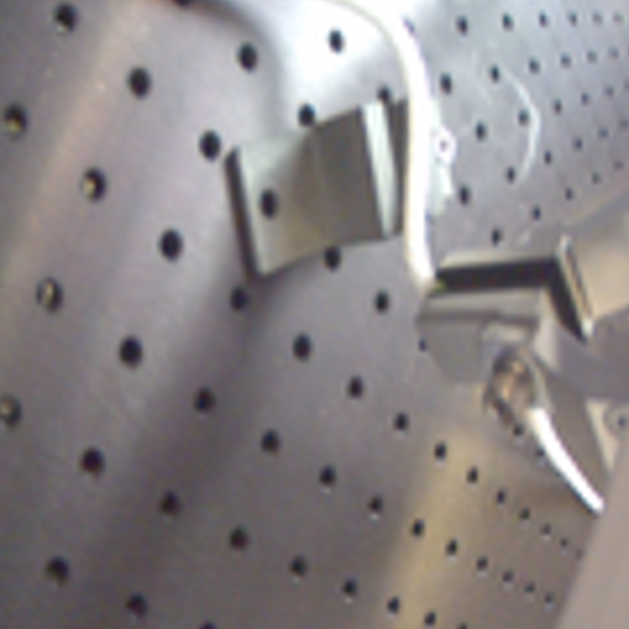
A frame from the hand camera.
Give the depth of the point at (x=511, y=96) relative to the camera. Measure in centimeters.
23.6 cm
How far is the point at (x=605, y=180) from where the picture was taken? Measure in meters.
0.295 m
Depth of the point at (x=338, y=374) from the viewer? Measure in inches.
7.2 in
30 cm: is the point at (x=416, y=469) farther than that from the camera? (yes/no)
no
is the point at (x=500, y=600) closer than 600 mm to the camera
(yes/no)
yes
